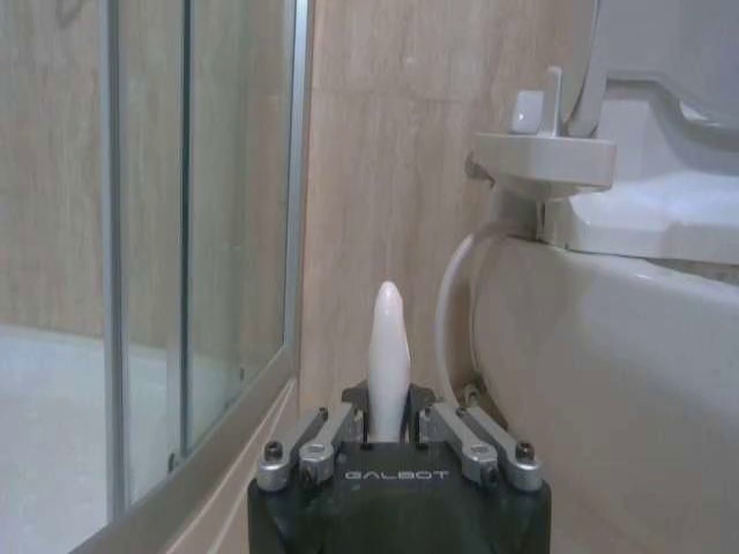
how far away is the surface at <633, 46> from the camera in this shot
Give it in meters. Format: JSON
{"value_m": 0.394}
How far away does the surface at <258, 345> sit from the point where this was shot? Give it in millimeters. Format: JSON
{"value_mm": 742}
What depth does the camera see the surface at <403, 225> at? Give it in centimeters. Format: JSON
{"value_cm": 76.2}
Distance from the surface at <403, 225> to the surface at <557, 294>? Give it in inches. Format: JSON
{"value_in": 15.9}
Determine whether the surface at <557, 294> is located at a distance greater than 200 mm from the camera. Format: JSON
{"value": true}
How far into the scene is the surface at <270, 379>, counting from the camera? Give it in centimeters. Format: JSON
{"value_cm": 77.8}
